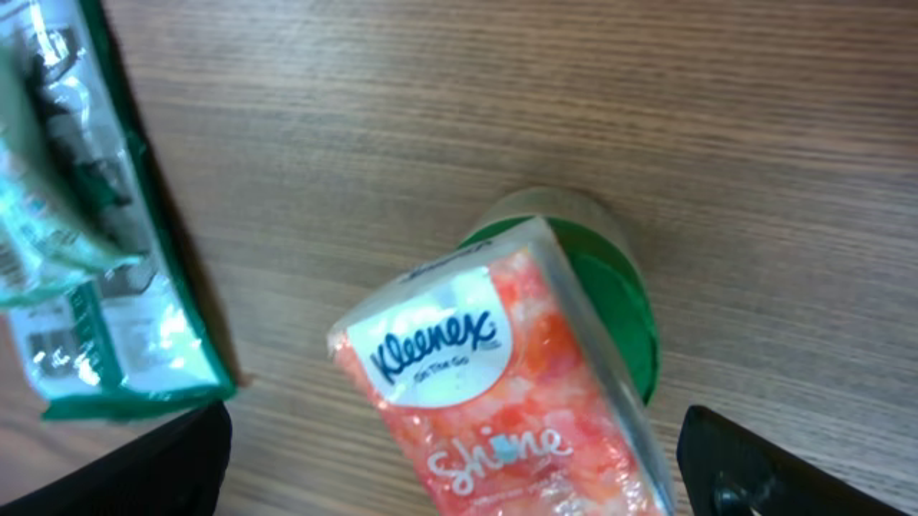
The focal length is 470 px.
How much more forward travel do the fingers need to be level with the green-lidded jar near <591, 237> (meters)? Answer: 0.043
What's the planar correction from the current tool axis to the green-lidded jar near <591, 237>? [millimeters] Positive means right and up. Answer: (+36, +24)
